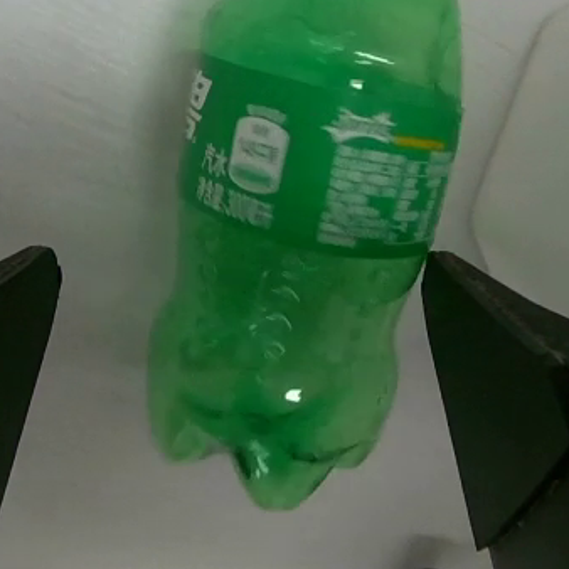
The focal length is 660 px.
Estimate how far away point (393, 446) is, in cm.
22.5
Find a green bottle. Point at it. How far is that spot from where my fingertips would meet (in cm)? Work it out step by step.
Where the fingertips would meet: at (236, 264), depth ≈ 14.9 cm
Green bottle: at (324, 115), depth ≈ 12.3 cm
Ahead = object depth − fingertip depth = 12.3 − 14.9 = -2.6 cm
Right of the fingertips ≈ 1.7 cm
Down from the fingertips ≈ -3.1 cm
Distance = √(ahead² + right² + down²) = √((-2.6)² + 1.7² + (-3.1)²) = 4.4 cm
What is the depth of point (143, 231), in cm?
18.1
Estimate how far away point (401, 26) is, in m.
0.126
